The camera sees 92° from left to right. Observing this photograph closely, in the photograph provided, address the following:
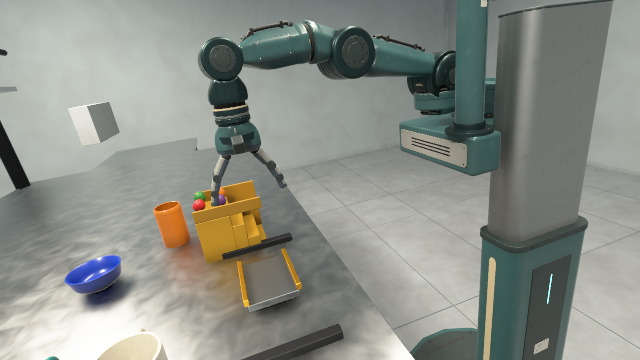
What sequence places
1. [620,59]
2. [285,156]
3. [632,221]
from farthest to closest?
[285,156] > [620,59] > [632,221]

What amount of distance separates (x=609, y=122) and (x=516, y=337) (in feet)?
10.915

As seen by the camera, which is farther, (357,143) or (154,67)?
(357,143)

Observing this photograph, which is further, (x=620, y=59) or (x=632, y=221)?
(x=620, y=59)

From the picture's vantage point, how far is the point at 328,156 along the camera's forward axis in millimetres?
4589

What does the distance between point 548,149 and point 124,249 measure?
107.8 cm

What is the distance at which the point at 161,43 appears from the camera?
139.33 inches

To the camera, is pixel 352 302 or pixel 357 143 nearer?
pixel 352 302

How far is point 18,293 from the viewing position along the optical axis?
756 mm

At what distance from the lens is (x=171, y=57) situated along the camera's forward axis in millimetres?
3608

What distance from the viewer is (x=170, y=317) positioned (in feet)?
1.996

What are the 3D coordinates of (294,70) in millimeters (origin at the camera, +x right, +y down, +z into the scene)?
(-334, -1432, 4088)

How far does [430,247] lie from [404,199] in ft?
2.792

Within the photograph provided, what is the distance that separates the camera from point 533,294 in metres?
0.695

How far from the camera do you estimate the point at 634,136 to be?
9.209 feet

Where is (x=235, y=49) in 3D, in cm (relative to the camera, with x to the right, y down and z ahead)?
(-13.0, -20.1, 48.2)

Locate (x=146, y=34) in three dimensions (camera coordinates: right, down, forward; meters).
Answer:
(-1.927, -1.616, 3.471)

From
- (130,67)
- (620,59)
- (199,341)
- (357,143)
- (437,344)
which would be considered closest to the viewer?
(199,341)

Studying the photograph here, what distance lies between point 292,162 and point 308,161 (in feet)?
0.777

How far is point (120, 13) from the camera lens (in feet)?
10.976

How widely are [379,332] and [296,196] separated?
2.963 meters

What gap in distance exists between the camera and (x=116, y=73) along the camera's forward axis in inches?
137.17

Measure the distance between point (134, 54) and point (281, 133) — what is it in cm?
189.2
